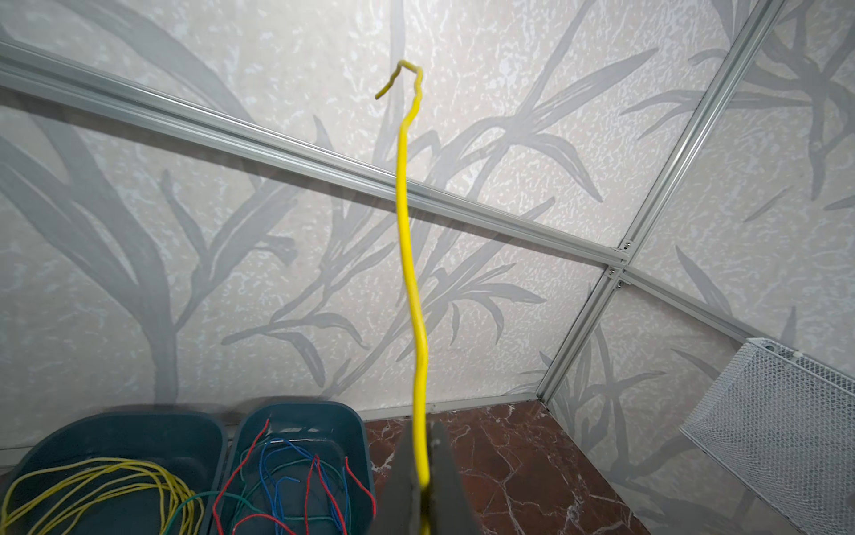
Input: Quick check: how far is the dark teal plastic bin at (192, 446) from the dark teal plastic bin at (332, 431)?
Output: Just about 17.4 centimeters.
